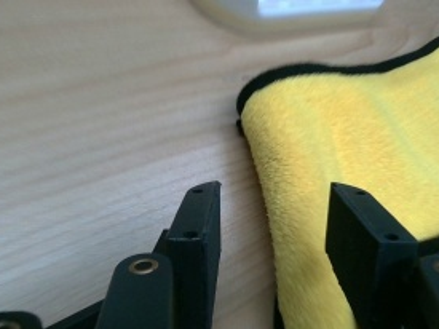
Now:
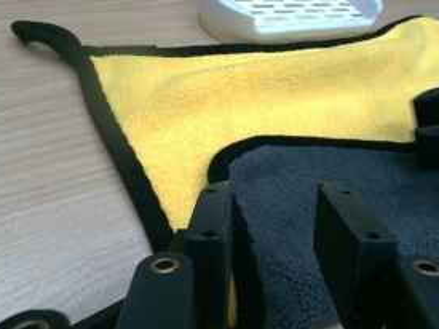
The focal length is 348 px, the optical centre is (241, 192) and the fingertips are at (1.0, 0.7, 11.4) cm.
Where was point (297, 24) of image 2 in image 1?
[301, 6]
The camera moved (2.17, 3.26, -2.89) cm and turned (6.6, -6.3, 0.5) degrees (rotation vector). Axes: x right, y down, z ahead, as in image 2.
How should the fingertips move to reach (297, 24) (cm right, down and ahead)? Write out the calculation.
In image 1: (301, 6)
Lens distortion: small
With the camera's turn undone = (301, 6) rotated by (-6.6, 6.3, -0.5) degrees = (336, 50)
Shift in x = 336 - 297 = 39 px
Pixels from centre = 336 - 241 = 95 px
Depth = (focal length * move right - pixels from centre * move ahead) / shift = (348 * 2.17 - 95 * (-2.89)) / 39 = (755.16 - (-274.55)) / 39 = 1029.71 / 39 = 26.4 cm
Right of the camera = (x - centre x) * depth / focal length = (297 - 241) * 26.4 / 348 = 4.2 cm
Down from the camera = (y - centre y) * depth / focal length = (24 - 192) * 26.4 / 348 = -12.7 cm
From the fingertips = (right, down, depth) - fingertips = (4.2, -12.7, 26.4) - (1.0, 0.7, 11.4) = (3.2, -13.4, 15.0) cm
Would closing now pinch that exact spot? no
